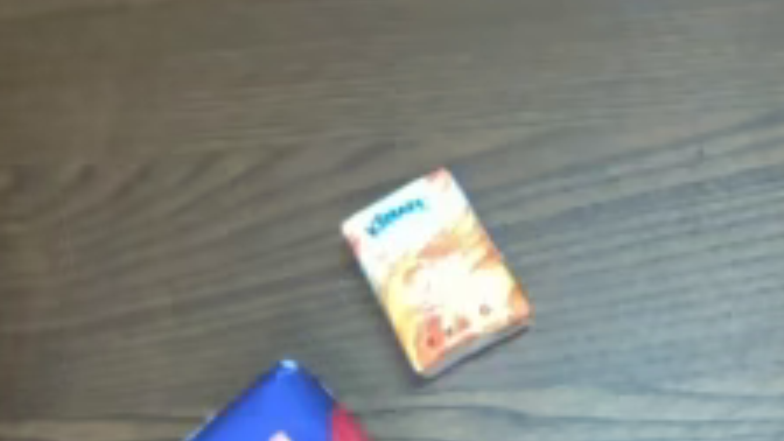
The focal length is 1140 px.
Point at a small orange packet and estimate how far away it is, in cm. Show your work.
Location: (432, 260)
Edges: (396, 191), (478, 349)
Apparent span = √((478 - 396)² + (349 - 191)²) = 178 px
Real span ≈ 7.6 cm
Depth = focal length × real span / apparent span = 1140 × 7.6 / 178 = 48.7 cm
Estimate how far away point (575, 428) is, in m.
0.469
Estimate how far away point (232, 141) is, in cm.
54.5
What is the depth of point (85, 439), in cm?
49.4
